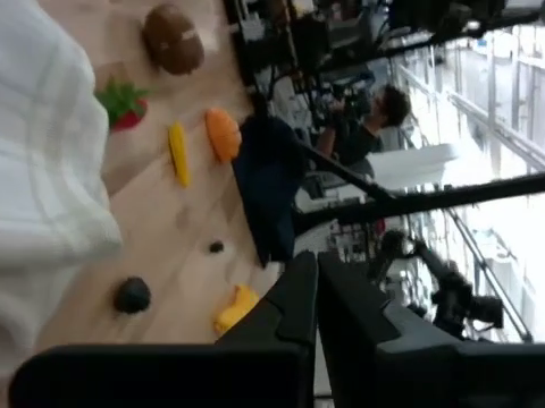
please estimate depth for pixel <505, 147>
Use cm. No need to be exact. 337
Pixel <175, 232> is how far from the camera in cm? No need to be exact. 35
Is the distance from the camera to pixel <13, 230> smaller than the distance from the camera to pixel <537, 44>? yes
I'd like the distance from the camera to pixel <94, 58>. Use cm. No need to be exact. 28
